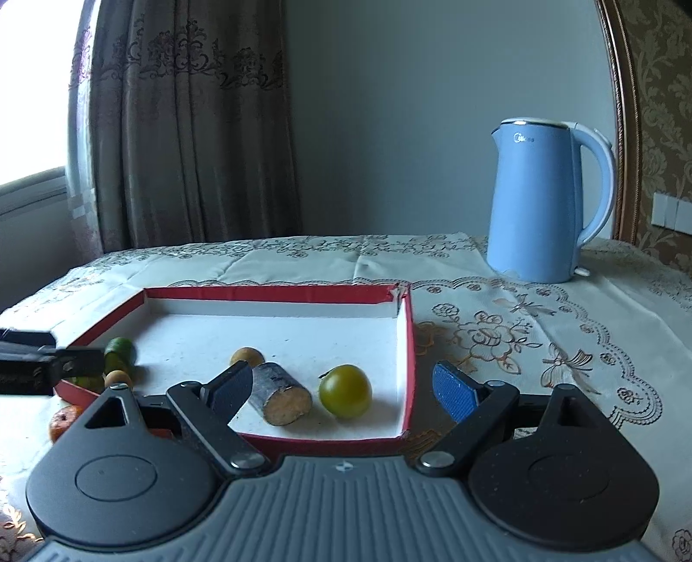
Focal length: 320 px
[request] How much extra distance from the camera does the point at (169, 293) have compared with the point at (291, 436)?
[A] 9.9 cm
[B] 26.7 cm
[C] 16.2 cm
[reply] [C] 16.2 cm
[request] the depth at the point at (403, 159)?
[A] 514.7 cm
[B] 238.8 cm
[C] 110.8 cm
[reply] [C] 110.8 cm
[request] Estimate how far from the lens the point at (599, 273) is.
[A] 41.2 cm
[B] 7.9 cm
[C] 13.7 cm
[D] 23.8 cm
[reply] [A] 41.2 cm
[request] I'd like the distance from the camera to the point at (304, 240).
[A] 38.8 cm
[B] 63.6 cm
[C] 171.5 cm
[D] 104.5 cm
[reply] [B] 63.6 cm
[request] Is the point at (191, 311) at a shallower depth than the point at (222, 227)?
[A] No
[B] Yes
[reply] [B] Yes
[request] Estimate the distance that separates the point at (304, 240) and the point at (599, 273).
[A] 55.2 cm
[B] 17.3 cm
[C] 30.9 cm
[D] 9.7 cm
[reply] [A] 55.2 cm
